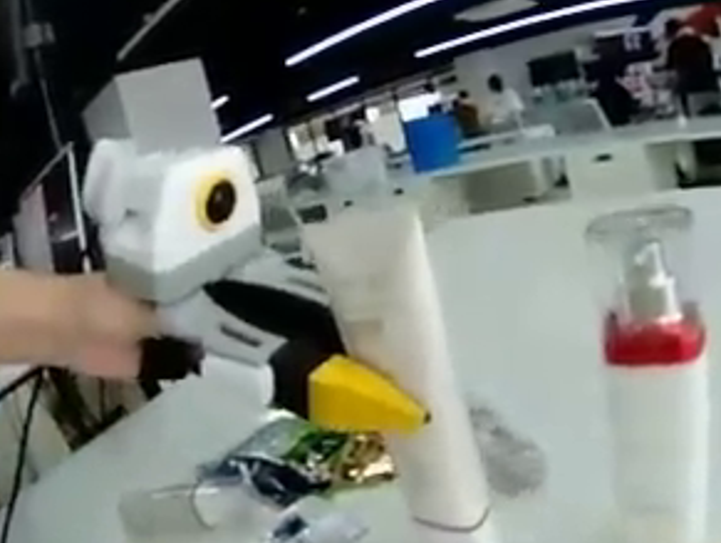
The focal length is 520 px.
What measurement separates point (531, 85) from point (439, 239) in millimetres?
4917

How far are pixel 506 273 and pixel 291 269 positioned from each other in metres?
0.483

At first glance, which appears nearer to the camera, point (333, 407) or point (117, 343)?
point (333, 407)

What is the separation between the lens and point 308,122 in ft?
18.283

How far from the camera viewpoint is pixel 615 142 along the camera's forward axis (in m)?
2.172

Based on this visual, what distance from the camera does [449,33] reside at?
17.528 feet

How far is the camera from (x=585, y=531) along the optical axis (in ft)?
0.741

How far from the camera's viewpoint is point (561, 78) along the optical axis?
496.6 cm

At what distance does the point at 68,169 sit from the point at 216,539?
0.562 metres

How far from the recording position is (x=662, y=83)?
3512 mm

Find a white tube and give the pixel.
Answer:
(412, 380)

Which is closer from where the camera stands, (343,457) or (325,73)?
(343,457)

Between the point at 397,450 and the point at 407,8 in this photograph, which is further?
the point at 407,8

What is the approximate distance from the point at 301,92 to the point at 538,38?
267.7cm

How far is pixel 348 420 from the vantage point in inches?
8.09

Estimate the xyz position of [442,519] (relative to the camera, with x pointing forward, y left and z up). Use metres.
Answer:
(0.227, -0.037, -0.119)

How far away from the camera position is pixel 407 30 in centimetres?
529.4

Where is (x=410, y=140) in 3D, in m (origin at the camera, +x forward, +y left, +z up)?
(3.030, -0.279, 0.789)
